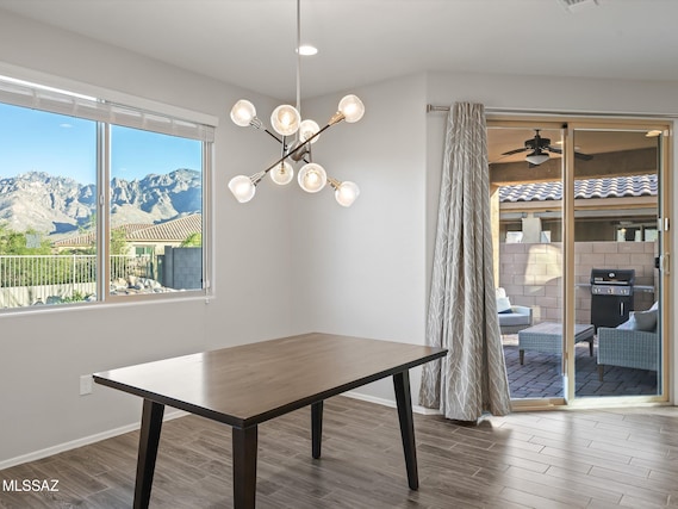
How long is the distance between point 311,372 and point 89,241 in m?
2.03

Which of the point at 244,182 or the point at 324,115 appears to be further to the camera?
the point at 324,115

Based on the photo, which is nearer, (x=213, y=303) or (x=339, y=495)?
(x=339, y=495)

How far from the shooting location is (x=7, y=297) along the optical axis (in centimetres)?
297

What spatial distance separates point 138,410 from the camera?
3547mm

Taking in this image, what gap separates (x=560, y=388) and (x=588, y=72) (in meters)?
2.41

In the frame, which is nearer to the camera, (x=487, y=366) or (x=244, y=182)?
(x=244, y=182)

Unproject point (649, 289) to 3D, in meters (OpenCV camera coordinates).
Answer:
(2.49, 0.28, 4.15)

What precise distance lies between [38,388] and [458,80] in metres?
3.49

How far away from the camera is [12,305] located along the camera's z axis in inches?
118

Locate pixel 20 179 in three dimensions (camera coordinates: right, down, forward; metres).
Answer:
(-1.88, -0.44, 3.04)

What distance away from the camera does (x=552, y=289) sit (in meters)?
4.03

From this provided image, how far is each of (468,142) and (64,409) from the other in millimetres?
3205

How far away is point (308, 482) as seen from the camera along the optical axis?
2.74 meters

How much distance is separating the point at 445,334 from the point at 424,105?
1.70 m

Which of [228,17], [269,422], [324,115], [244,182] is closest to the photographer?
[244,182]

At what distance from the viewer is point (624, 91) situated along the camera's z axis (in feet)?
13.3

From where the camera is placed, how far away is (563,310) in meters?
4.04

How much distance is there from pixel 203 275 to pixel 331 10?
2.20m

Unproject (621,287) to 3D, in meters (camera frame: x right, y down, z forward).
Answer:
(2.24, 0.26, 4.12)

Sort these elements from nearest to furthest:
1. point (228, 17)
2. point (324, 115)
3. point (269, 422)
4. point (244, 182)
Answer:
point (244, 182), point (228, 17), point (269, 422), point (324, 115)

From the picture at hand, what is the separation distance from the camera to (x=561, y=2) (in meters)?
2.72

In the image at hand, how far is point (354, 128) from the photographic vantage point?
4317 millimetres
